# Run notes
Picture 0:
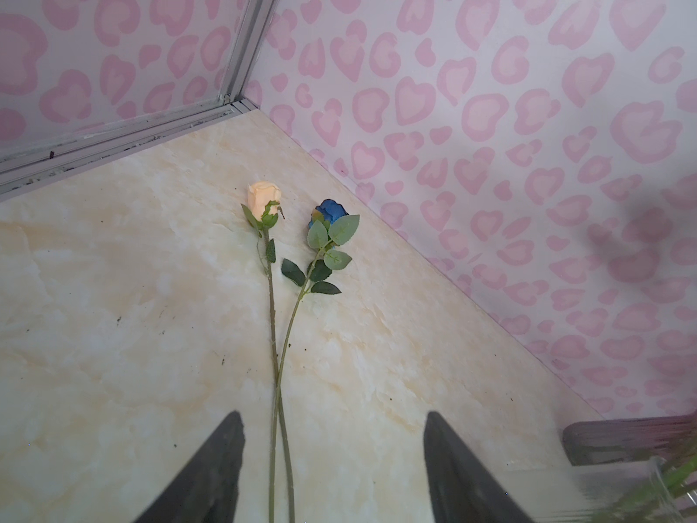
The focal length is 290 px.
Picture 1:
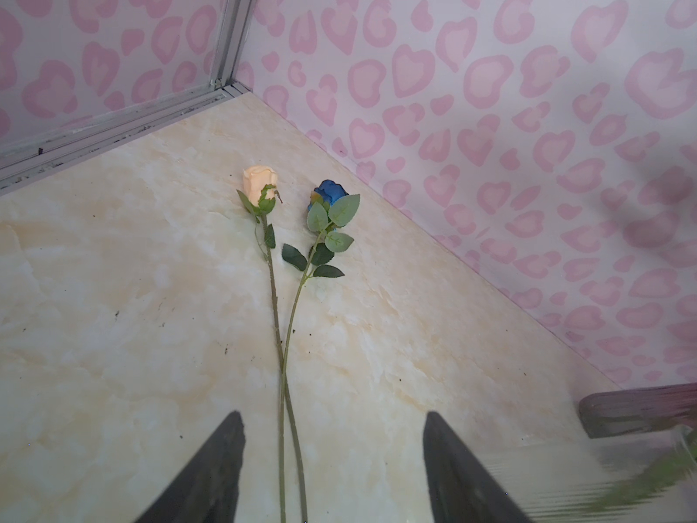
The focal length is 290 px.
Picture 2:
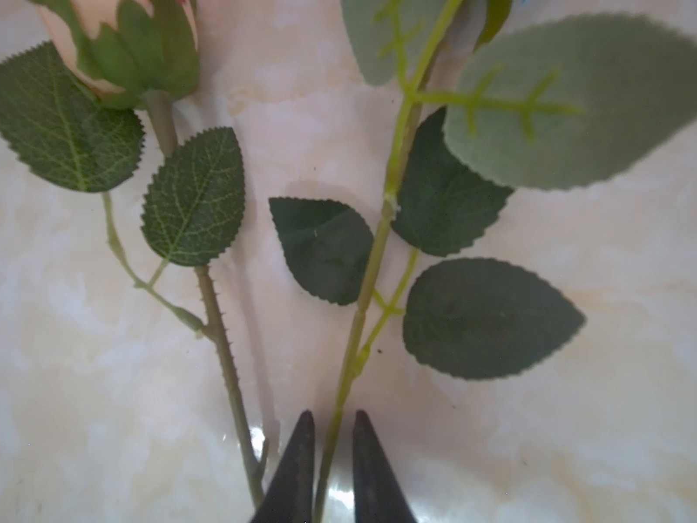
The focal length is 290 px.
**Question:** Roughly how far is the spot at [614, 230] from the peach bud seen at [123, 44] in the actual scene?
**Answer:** about 14.6 cm

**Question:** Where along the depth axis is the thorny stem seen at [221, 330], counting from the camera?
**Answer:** about 9.2 cm

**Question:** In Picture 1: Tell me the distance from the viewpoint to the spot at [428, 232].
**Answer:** about 66.2 cm

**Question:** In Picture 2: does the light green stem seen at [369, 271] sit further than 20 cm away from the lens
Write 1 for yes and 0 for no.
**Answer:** 0

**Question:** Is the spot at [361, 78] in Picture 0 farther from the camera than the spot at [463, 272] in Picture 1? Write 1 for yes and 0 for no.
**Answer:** 0

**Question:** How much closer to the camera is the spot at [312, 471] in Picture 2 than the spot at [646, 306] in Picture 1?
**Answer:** 55.3 cm

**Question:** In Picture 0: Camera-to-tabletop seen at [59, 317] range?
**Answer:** about 21.8 cm

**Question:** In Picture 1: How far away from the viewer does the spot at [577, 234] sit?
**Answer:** about 58.6 cm

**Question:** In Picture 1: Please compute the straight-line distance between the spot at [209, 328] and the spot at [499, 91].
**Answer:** about 53.8 cm

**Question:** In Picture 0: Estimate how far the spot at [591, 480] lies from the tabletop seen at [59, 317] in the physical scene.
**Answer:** about 45.5 cm

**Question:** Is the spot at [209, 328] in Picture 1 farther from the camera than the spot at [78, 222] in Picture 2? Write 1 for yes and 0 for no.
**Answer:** 1

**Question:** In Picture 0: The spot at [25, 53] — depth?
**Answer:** about 26.4 cm

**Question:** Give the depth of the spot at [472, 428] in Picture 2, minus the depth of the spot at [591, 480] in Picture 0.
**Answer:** -16.7 cm

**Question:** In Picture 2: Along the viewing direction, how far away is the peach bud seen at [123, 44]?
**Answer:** about 7.4 cm

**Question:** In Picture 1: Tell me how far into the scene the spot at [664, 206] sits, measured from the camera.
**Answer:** about 52.8 cm

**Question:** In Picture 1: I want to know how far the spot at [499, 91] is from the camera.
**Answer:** about 49.1 cm

